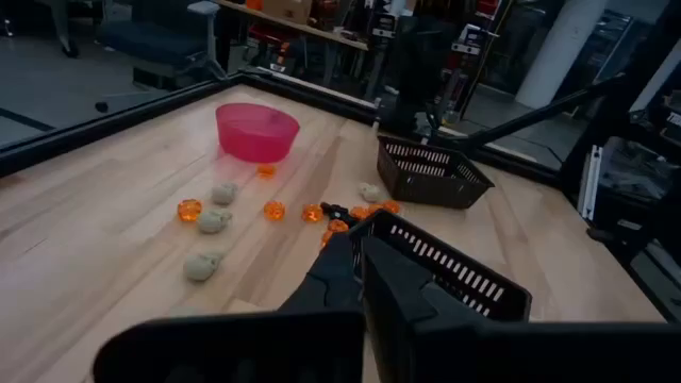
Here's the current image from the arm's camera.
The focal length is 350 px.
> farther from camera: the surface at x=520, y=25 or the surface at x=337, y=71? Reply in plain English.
That would be the surface at x=520, y=25.
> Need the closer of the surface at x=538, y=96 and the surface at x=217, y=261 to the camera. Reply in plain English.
I'd say the surface at x=217, y=261.
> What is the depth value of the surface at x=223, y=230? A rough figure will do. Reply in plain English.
Close to 0.3 m.
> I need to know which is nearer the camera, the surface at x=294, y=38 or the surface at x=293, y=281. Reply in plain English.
The surface at x=293, y=281 sits closer.
